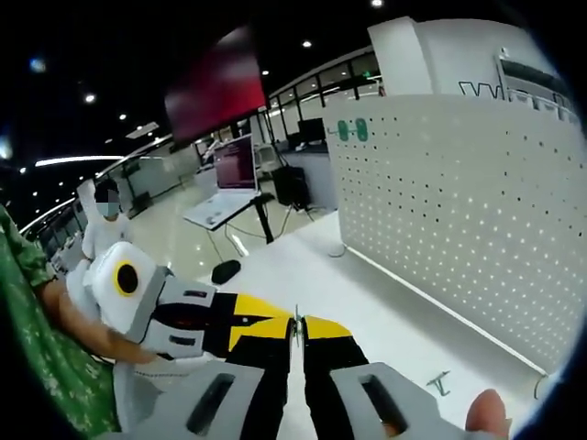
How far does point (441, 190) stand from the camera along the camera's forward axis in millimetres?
227

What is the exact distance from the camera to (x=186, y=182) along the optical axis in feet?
17.27

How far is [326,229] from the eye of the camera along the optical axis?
64.4cm

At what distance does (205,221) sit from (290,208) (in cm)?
224.4

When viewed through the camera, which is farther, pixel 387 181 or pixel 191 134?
pixel 191 134

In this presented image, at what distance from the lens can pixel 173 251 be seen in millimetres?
2620

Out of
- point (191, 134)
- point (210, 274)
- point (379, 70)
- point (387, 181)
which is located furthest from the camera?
point (379, 70)

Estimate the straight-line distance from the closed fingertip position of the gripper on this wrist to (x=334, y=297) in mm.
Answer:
294

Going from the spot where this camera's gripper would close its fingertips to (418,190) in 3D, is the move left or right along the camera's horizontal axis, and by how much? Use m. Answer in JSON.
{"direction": "right", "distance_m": 0.184}

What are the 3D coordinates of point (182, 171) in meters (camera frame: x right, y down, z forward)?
(-3.639, -1.736, 5.193)

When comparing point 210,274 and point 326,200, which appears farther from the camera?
point 326,200

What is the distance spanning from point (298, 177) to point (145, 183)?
537.8 cm

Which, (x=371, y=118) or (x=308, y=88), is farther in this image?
(x=308, y=88)

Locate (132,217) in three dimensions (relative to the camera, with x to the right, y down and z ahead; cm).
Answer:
(-570.1, -30.8, 492.1)

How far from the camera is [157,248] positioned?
2823mm

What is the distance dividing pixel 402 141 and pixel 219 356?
0.35m

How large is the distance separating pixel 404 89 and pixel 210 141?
16.170 ft

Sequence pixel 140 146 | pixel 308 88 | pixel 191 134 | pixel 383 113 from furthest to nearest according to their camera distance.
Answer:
pixel 140 146 → pixel 308 88 → pixel 191 134 → pixel 383 113

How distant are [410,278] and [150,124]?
592.0 centimetres

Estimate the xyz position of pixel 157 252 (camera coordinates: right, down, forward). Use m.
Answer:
(-2.414, 0.450, 2.699)

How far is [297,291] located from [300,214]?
7.340ft

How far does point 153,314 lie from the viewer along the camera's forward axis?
0.12 m

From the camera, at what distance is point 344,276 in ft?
1.45

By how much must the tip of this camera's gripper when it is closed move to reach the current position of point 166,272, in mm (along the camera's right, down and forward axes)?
(-144, -8, 33)

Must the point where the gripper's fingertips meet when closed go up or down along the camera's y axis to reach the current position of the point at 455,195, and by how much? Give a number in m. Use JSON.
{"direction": "up", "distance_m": 0.099}

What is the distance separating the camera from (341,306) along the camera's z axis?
37.0 cm

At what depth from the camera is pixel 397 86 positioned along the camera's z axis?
5.777 ft
